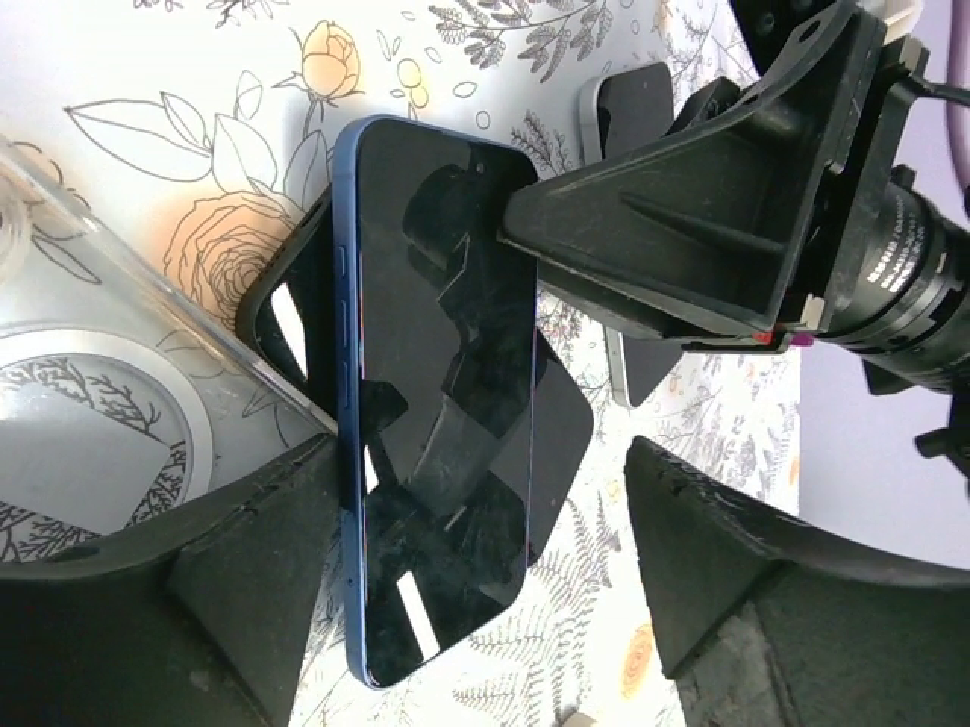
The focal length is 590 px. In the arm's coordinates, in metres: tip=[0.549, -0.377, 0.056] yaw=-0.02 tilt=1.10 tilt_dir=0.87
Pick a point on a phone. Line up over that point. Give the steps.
Phone: pixel (435, 299)
Where the gripper would land: (437, 437)
Offset right in the picture ≈ -0.002 m
Offset up in the picture ≈ 0.036 m
Picture right, in the arm's axes = (cos(yaw), sin(yaw)) = (cos(-0.02), sin(-0.02)) = (1.000, -0.020)
Picture up, in the arm's axes = (-sin(yaw), cos(yaw)) = (0.020, 1.000)
Move = offset right × picture right + offset up × picture up = -0.002 × (1.000, -0.020) + 0.036 × (0.020, 1.000) = (-0.001, 0.036) m
New position = tip + move = (0.549, -0.377) + (-0.001, 0.036) = (0.548, -0.341) m
Distance to move = √((-0.001)² + 0.036²) = 0.036 m
Lined up before moving (within 0.02 m)? 0.036 ≥ 0.02, so no
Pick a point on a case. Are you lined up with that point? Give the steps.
Case: pixel (137, 408)
Where the gripper would land: (437, 437)
Offset right in the picture ≈ -0.066 m
Offset up in the picture ≈ 0.014 m
Picture right, in the arm's axes = (cos(yaw), sin(yaw)) = (cos(-0.02), sin(-0.02)) = (1.000, -0.020)
Picture up, in the arm's axes = (-sin(yaw), cos(yaw)) = (0.020, 1.000)
Move = offset right × picture right + offset up × picture up = -0.066 × (1.000, -0.020) + 0.014 × (0.020, 1.000) = (-0.066, 0.015) m
New position = tip + move = (0.549, -0.377) + (-0.066, 0.015) = (0.483, -0.362) m
Distance to move = √((-0.066)² + 0.015²) = 0.068 m
Lined up (within 0.02 m)? 0.068 ≥ 0.02, so no
